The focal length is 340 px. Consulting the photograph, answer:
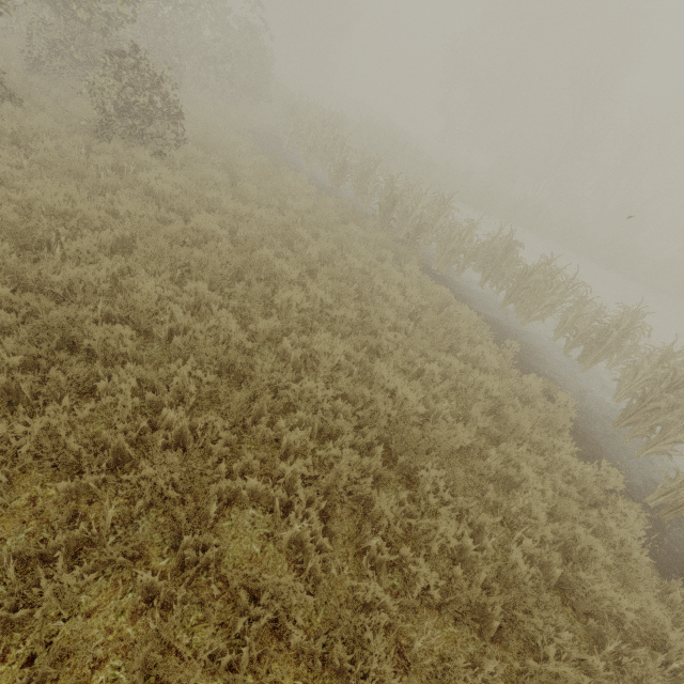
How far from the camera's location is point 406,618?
11.4 feet

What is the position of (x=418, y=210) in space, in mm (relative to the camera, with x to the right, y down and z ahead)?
(2671, -4613, 11953)

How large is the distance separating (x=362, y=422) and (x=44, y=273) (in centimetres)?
490

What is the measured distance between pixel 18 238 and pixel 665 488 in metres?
11.4

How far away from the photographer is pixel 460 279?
38.2 ft

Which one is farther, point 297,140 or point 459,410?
point 297,140

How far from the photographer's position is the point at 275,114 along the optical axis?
66.1 ft

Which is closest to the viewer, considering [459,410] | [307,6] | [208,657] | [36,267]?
[208,657]

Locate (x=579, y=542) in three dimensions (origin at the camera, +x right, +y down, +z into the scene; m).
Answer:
(3.14, 2.65, 4.52)

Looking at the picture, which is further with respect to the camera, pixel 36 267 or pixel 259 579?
pixel 36 267

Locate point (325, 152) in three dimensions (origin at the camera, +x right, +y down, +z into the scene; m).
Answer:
(-0.76, -8.65, 15.59)

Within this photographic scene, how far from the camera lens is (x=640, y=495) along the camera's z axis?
6309 millimetres

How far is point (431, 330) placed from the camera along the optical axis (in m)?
7.12

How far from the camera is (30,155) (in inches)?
277

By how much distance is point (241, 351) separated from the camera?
16.1 ft

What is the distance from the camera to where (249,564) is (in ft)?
11.0

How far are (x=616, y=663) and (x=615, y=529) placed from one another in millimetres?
1474

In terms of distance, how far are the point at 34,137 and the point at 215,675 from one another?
412 inches

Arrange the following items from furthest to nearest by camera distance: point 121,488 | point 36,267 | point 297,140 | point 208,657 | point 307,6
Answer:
1. point 307,6
2. point 297,140
3. point 36,267
4. point 121,488
5. point 208,657

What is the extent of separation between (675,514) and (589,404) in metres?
2.80

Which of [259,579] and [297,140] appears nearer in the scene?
[259,579]

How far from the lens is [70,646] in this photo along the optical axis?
245cm

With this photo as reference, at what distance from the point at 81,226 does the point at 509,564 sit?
8.17 meters
